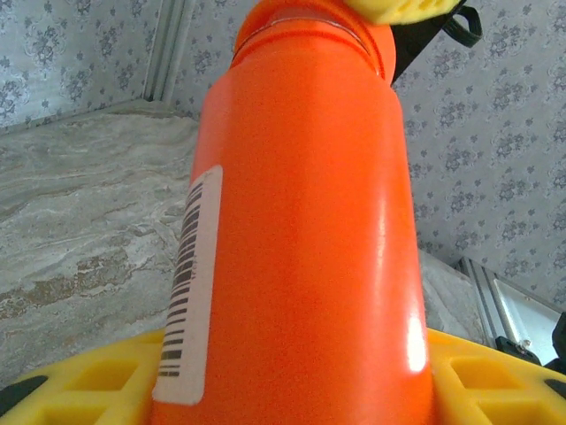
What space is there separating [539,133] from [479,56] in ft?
0.56

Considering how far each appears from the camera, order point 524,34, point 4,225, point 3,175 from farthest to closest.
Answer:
point 524,34, point 3,175, point 4,225

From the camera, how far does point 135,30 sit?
59.3 cm

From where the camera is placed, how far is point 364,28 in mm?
92

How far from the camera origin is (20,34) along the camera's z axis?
0.41 metres

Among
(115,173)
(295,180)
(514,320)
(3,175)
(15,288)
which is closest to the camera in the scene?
(295,180)

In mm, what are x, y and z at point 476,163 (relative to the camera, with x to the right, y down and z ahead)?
(349, -92, 636)

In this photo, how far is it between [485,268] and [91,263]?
2.362 ft

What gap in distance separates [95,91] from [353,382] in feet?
2.17

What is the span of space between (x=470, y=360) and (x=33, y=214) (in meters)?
0.42

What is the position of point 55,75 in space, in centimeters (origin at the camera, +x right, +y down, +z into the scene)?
(-32.8, -19.4, 48.5)

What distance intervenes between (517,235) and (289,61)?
0.76m

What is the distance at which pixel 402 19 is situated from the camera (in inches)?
4.00

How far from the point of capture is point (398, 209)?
0.06m

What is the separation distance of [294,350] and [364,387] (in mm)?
11

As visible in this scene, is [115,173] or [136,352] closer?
[136,352]

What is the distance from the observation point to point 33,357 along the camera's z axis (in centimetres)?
26.0

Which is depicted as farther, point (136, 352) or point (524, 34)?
point (524, 34)

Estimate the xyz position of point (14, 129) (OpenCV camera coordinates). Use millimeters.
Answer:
(-363, -111, 457)

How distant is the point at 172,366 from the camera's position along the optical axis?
55mm

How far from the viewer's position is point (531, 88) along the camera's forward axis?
0.56 metres

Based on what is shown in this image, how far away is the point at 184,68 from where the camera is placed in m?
0.70
